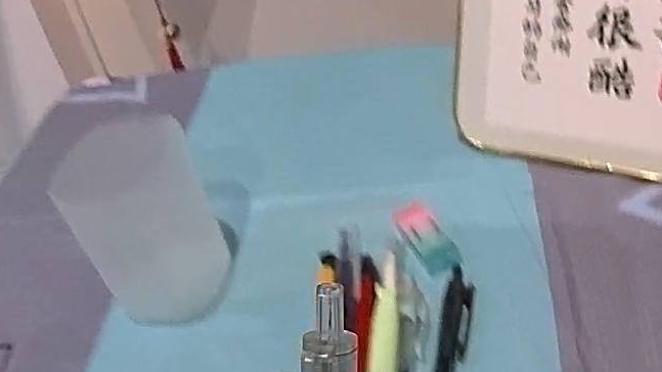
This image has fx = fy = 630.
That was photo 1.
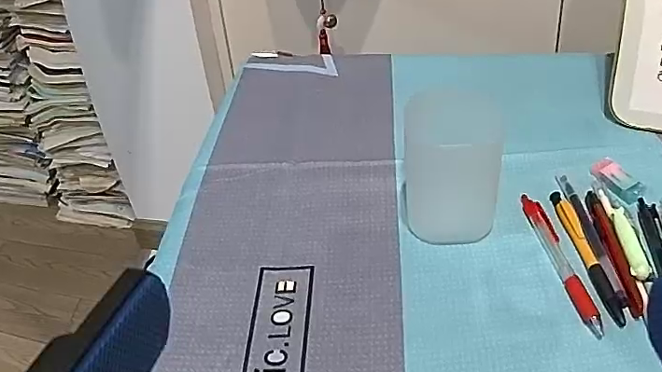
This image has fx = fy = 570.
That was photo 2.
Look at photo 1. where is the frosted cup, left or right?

left

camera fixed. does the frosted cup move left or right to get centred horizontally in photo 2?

left

